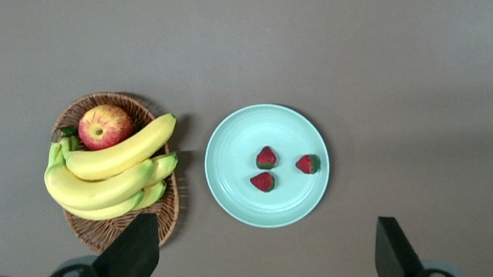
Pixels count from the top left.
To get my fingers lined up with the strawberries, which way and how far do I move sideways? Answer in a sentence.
In the left-right direction, the strawberries are displaced from the claw by 3.5 cm to the left.
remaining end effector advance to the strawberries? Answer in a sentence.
The approach depth from the fingertips to the strawberries is about 40.7 cm.
